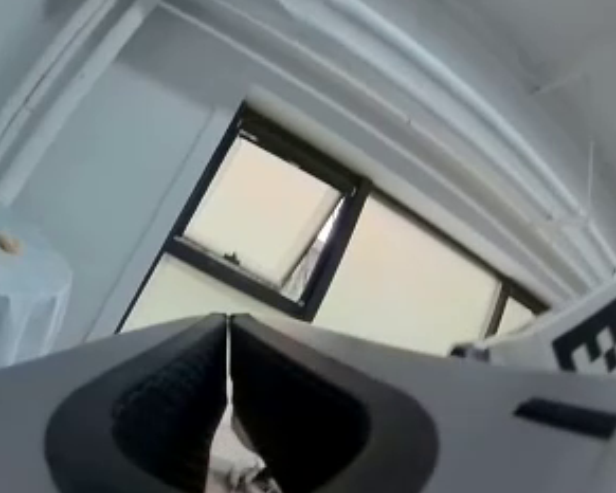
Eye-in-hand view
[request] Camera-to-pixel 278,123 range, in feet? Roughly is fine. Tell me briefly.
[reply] That's 6 ft.
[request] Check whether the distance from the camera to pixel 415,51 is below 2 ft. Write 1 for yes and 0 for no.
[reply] 0
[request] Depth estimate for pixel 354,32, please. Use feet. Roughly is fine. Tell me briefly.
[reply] It's 4 ft away.
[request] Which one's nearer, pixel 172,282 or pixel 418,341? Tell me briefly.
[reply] Pixel 172,282 is closer to the camera.
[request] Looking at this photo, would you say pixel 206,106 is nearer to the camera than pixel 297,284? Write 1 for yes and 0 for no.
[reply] 1
